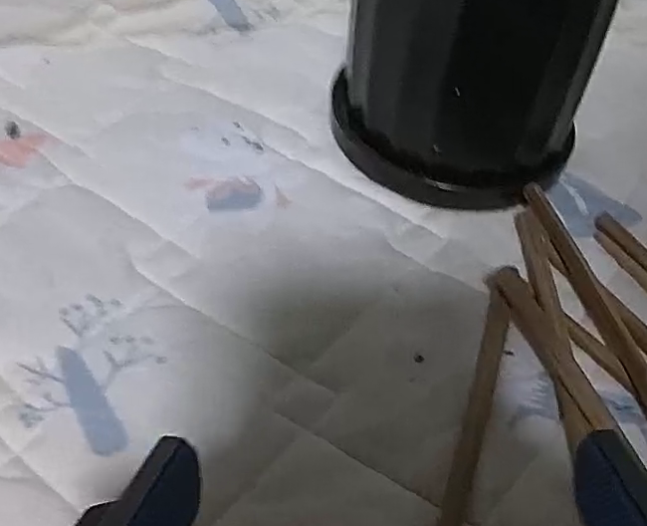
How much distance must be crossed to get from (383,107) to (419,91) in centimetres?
2.1

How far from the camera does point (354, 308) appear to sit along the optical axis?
0.706 ft

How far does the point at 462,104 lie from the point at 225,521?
0.160 metres

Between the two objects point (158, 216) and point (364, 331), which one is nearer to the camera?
point (364, 331)

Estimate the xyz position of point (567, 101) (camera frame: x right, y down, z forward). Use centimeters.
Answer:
(9.3, -6.3, 21.8)

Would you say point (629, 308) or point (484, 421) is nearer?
point (484, 421)

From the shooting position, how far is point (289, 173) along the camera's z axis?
0.837ft

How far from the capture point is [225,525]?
0.548ft

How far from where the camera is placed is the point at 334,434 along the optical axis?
0.186 meters

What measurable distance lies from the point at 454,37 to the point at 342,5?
6.27 inches

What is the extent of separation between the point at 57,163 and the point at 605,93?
0.928ft

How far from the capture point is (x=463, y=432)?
7.33 inches

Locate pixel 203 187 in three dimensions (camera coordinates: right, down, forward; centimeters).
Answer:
(-5.0, -3.1, 24.9)

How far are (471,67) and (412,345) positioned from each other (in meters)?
0.098

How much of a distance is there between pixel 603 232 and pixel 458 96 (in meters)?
0.090

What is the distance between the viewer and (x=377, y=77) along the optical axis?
22.5 centimetres

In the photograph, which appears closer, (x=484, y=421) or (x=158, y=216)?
(x=484, y=421)

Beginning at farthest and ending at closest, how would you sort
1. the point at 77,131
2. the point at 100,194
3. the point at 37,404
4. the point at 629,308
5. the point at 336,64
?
the point at 336,64, the point at 77,131, the point at 100,194, the point at 629,308, the point at 37,404

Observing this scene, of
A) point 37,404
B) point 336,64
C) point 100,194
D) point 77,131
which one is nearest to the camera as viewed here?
point 37,404

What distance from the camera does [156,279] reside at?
8.66 inches

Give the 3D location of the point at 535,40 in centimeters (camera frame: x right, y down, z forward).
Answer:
(6.9, -7.4, 18.6)

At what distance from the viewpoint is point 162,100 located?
28.2 cm

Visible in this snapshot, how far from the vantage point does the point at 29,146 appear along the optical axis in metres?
0.263
